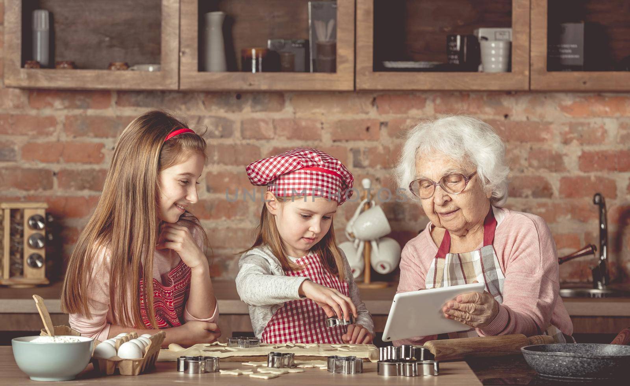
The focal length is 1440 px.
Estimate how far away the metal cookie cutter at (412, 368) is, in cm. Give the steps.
Edges: (377, 368), (439, 368)
Physical span parallel to the image plane ≈ 15.9 cm
Apparent span = 439 − 377 = 62 px
Distance = focal length × physical span / apparent span = 1440 × 15.9 / 62 = 369.3 cm
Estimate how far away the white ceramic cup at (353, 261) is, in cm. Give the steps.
Edges: (343, 241), (359, 276)
Physical span parallel to the image plane ≈ 14.1 cm
Apparent span = √((359 − 343)² + (276 − 241)²) = 38 px
Distance = focal length × physical span / apparent span = 1440 × 14.1 / 38 = 534.3 cm
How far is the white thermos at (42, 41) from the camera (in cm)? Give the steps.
Edges: (41, 9), (41, 66)
Physical span parallel to the image plane ≈ 21.1 cm
Apparent span = 66 − 9 = 57 px
Distance = focal length × physical span / apparent span = 1440 × 21.1 / 57 = 533.1 cm
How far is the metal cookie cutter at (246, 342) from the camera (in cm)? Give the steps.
Edges: (227, 342), (260, 342)
Physical span parallel to the image plane ≈ 9.3 cm
Apparent span = 260 − 227 = 33 px
Distance = focal length × physical span / apparent span = 1440 × 9.3 / 33 = 405.8 cm
